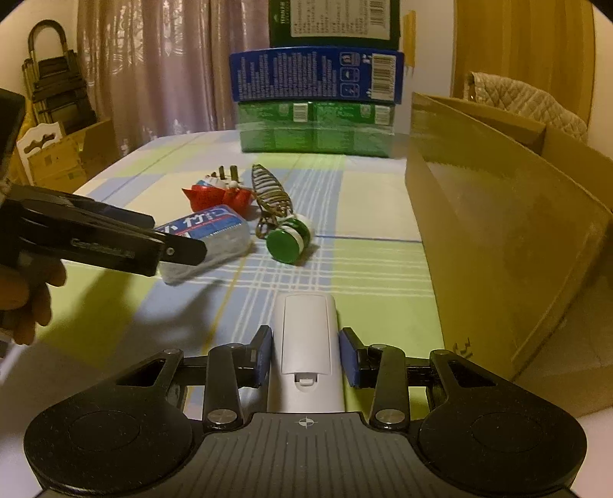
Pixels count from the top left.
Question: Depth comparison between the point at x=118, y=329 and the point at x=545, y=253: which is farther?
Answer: point at x=118, y=329

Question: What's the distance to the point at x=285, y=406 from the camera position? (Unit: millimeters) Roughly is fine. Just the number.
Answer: 107

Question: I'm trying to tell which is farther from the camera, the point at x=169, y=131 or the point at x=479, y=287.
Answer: point at x=169, y=131

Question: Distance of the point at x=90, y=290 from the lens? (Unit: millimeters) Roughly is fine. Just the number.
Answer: 212

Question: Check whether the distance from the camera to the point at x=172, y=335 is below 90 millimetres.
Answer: no

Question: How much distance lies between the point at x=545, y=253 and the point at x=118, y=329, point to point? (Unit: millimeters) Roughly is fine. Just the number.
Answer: 250

